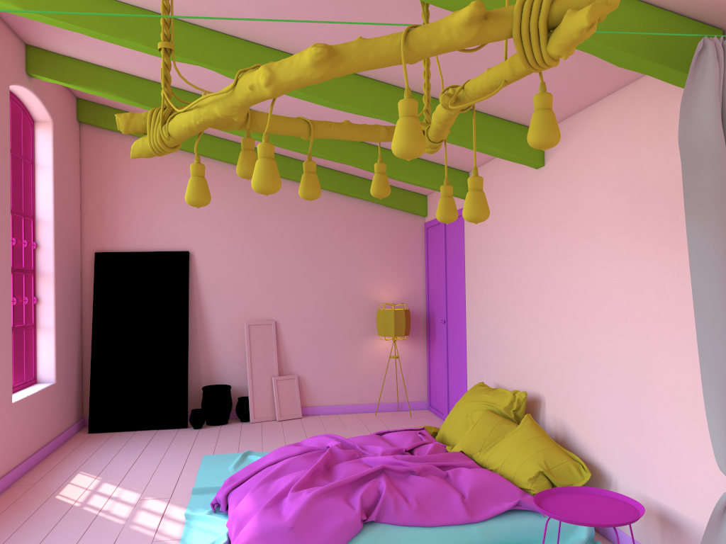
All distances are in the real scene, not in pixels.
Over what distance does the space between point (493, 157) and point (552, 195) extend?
1.30 metres

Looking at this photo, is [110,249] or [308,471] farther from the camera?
[110,249]

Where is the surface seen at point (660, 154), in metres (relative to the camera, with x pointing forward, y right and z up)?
(3.59, 1.70, 0.72)

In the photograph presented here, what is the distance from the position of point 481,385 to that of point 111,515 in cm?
333

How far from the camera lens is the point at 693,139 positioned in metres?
2.82

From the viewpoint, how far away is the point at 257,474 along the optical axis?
479 cm

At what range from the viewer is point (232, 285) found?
8.25m

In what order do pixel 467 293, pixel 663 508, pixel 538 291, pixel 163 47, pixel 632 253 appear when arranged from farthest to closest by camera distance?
1. pixel 467 293
2. pixel 538 291
3. pixel 632 253
4. pixel 663 508
5. pixel 163 47

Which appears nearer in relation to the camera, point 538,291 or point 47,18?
point 47,18

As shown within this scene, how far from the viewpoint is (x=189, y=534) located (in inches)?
172

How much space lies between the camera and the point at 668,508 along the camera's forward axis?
11.7 feet

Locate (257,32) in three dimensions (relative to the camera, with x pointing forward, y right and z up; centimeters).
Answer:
(449, -76, 176)

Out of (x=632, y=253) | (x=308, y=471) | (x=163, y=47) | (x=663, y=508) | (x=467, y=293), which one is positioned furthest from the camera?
(x=467, y=293)

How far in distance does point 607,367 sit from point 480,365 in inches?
97.2

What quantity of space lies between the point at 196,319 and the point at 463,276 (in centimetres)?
351

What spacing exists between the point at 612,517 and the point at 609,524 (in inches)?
6.9

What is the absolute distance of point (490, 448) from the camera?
4.75 m

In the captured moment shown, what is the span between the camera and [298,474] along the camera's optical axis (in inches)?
173

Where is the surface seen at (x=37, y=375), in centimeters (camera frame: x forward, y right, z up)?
(687, -355, -106)

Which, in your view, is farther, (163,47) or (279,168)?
(279,168)

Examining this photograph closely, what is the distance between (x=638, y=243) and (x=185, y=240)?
19.3ft

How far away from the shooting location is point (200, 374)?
816 centimetres

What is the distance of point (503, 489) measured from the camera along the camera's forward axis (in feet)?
13.9
